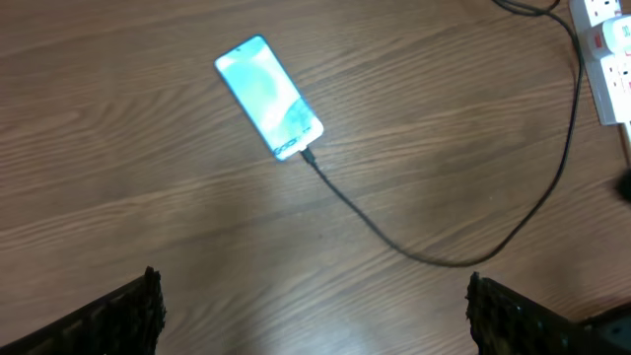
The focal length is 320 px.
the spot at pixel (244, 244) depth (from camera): 42.8 cm
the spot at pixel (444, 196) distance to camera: 46.7 cm
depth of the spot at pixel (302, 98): 43.1 cm
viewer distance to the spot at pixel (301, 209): 43.8 cm
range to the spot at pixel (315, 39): 44.1 cm
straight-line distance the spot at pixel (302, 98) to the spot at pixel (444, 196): 24.8 cm
